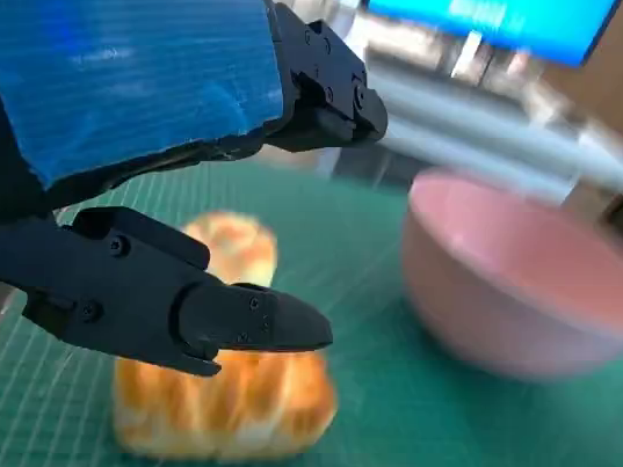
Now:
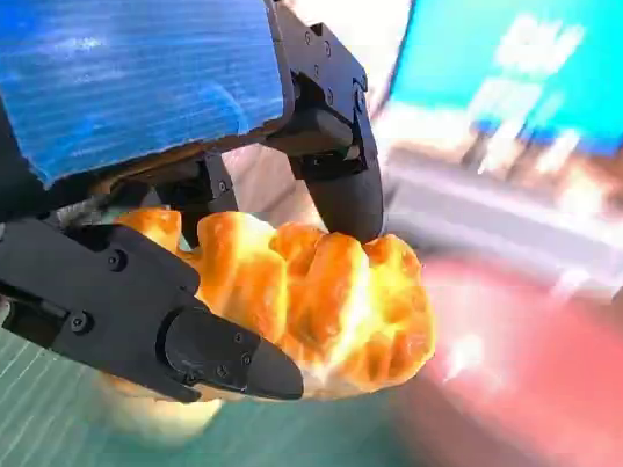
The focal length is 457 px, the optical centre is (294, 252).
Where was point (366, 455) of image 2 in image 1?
[397, 318]
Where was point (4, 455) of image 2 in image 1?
hidden
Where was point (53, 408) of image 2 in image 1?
hidden
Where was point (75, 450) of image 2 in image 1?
hidden
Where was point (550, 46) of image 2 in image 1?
out of view
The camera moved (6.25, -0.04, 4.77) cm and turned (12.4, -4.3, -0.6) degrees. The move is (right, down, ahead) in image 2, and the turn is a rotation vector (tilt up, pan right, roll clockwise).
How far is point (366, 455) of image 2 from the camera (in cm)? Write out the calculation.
Match in image 1: (397, 318)
Lens distortion: small
Corrected for the turn = (397, 318) rotated by (-12.4, 4.3, 0.6) degrees = (440, 428)
Shift in x = 440 - 366 = 74 px
Pixels from centre = 440 - 294 = 146 px
Depth = (focal length * move right - pixels from centre * move ahead) / shift = (457 * 6.25 - 146 * 4.77) / 74 = (2856.25 - 696.42) / 74 = 2159.83 / 74 = 29.2 cm
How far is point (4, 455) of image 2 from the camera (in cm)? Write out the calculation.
Match in image 1: hidden, so can't triangulate
Depth: about 22.5 cm
